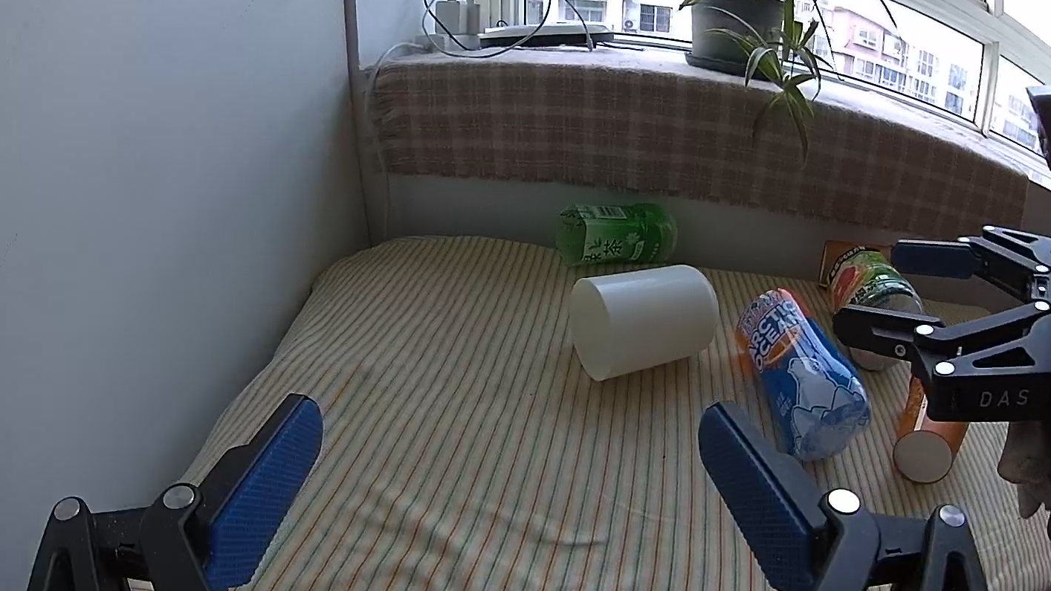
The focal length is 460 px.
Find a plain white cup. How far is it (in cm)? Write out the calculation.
Pixel: (651, 317)
Opposite edges: (638, 271), (651, 367)
Apparent span = √((651 − 638)² + (367 − 271)²) = 97 px
Actual span ≈ 6.8 cm
Depth = focal length × actual span ÷ apparent span = 460 × 6.8 ÷ 97 = 32.2 cm
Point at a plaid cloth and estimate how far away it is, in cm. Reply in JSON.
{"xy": [606, 119], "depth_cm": 45.2}
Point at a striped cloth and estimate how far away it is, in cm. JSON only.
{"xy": [506, 535], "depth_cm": 21.8}
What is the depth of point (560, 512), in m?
0.231
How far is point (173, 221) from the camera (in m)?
0.270
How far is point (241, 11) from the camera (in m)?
0.291
